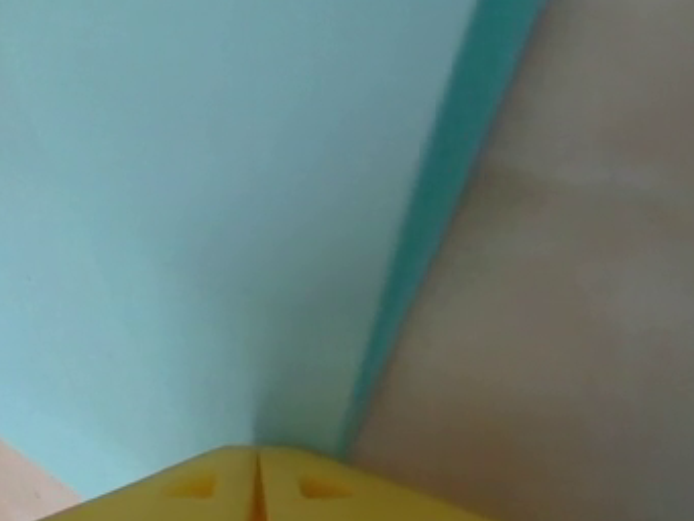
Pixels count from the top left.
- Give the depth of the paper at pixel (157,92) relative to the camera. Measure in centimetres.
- I'd say 8.7 cm.
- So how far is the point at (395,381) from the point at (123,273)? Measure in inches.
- Somewhere around 1.4 in.
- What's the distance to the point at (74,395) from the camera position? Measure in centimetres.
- 10.5 cm.
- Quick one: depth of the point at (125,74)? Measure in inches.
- It's 3.4 in away.
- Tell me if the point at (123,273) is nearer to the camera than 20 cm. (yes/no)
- yes
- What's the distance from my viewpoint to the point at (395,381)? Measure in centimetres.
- 8.8 cm or so.
